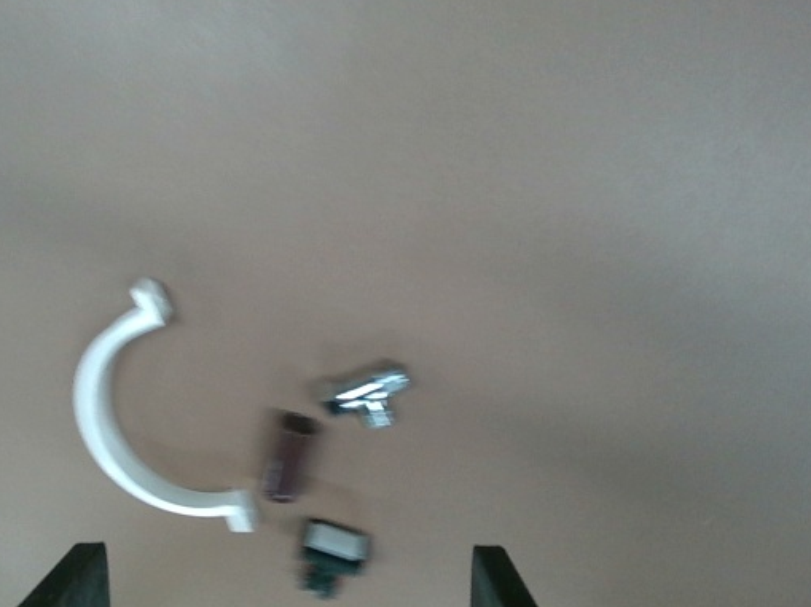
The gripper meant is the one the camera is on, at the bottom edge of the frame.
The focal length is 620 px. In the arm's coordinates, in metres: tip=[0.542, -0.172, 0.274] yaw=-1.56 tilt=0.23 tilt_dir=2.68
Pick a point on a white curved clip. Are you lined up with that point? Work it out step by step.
White curved clip: pixel (96, 405)
Going straight down, the gripper lands at: (355, 321)
Gap right in the picture ~ -0.192 m
Gap up in the picture ~ -0.064 m
Picture right, in the arm's axes = (cos(yaw), sin(yaw)) = (cos(-1.56), sin(-1.56)) = (0.011, -1.000)
Picture up, in the arm's axes = (-sin(yaw), cos(yaw)) = (1.000, 0.011)
Move = gap right * picture right + gap up * picture up = -0.192 * (0.011, -1.000) + (-0.064) * (1.000, 0.011) = (-0.066, 0.191) m
Target = tip + move = (0.542, -0.172) + (-0.066, 0.191) = (0.476, 0.019) m
Distance to move = sqrt((-0.066)**2 + 0.191**2) = 0.202 m
Lined up (within 0.02 m)? 0.202 >= 0.02, so no
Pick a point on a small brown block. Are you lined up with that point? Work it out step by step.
Small brown block: pixel (287, 456)
Going straight down, the gripper lands at: (355, 321)
Gap right in the picture ~ -0.048 m
Gap up in the picture ~ -0.094 m
Picture right, in the arm's axes = (cos(yaw), sin(yaw)) = (cos(-1.56), sin(-1.56)) = (0.011, -1.000)
Picture up, in the arm's axes = (-sin(yaw), cos(yaw)) = (1.000, 0.011)
Move = gap right * picture right + gap up * picture up = -0.048 * (0.011, -1.000) + (-0.094) * (1.000, 0.011) = (-0.095, 0.047) m
Target = tip + move = (0.542, -0.172) + (-0.095, 0.047) = (0.447, -0.125) m
Distance to move = sqrt((-0.095)**2 + 0.047**2) = 0.106 m
Lined up (within 0.02 m)? 0.106 >= 0.02, so no
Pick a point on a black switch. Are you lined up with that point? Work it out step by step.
Black switch: pixel (335, 555)
Going straight down, the gripper lands at: (355, 321)
Gap right in the picture ~ -0.014 m
Gap up in the picture ~ -0.172 m
Picture right, in the arm's axes = (cos(yaw), sin(yaw)) = (cos(-1.56), sin(-1.56)) = (0.011, -1.000)
Picture up, in the arm's axes = (-sin(yaw), cos(yaw)) = (1.000, 0.011)
Move = gap right * picture right + gap up * picture up = -0.014 * (0.011, -1.000) + (-0.172) * (1.000, 0.011) = (-0.172, 0.012) m
Target = tip + move = (0.542, -0.172) + (-0.172, 0.012) = (0.370, -0.160) m
Distance to move = sqrt((-0.172)**2 + 0.012**2) = 0.172 m
Lined up (within 0.02 m)? 0.172 >= 0.02, so no
